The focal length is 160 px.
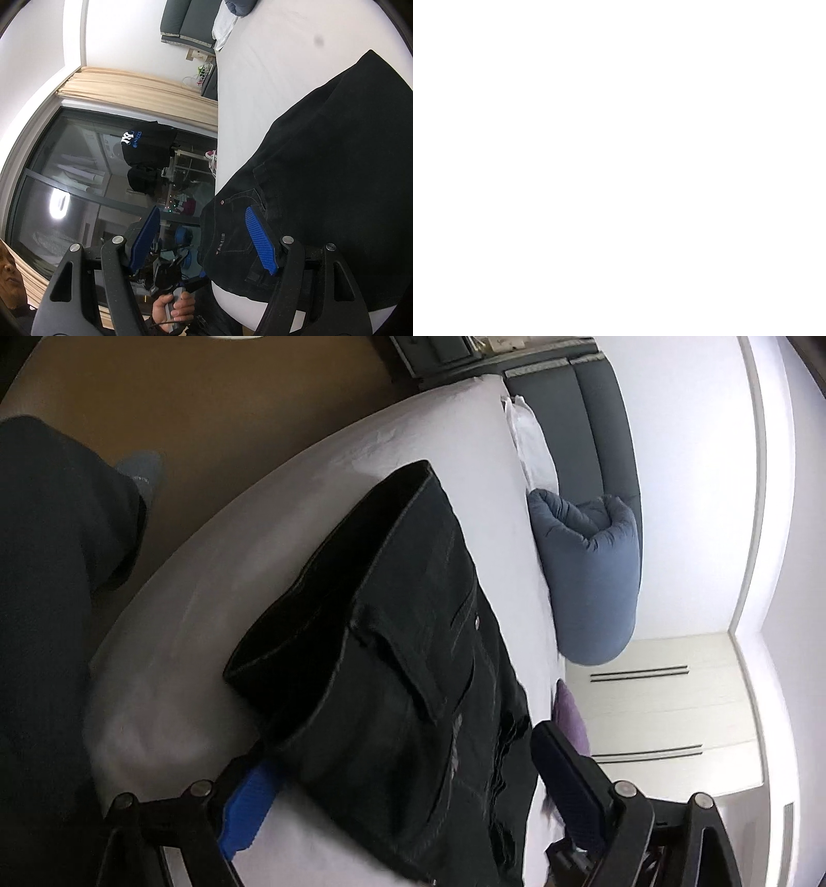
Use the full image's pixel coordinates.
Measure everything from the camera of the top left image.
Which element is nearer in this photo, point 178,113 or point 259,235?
point 259,235

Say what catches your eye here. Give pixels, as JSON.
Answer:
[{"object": "waistband", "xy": [207, 230]}]

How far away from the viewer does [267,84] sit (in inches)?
11.68

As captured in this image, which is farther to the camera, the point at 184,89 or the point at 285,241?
the point at 184,89

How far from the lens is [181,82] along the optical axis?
6.772ft

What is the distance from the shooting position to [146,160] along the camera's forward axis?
141.3 cm

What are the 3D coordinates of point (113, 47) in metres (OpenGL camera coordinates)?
(-1.279, 1.708, -1.533)

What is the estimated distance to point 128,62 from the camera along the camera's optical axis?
1.786 m

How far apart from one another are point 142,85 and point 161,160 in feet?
4.265

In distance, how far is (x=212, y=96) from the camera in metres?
1.790

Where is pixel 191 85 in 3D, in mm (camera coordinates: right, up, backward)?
(-159, 1160, -2077)

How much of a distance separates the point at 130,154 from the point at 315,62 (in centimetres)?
154.4

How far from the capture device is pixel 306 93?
181 millimetres

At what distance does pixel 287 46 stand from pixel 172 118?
170.9 cm

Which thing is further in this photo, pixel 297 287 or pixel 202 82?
pixel 202 82

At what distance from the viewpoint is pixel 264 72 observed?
31.4 centimetres

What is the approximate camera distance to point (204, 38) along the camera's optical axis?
1325 millimetres
